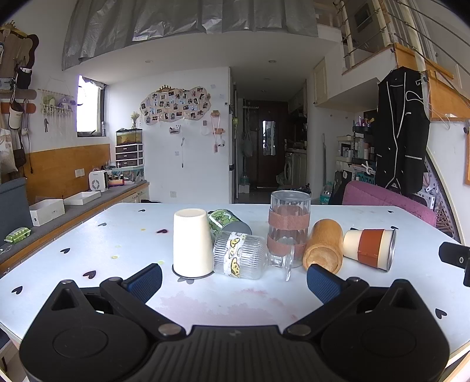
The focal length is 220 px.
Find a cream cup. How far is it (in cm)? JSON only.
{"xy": [192, 242], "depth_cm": 33.8}
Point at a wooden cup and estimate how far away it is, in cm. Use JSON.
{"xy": [324, 245], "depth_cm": 32.4}
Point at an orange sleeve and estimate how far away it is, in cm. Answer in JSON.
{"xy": [370, 248], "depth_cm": 33.9}
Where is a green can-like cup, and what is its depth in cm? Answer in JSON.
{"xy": [227, 223], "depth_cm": 40.8}
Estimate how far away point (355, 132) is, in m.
1.510
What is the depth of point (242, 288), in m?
0.327
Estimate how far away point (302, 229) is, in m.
0.362
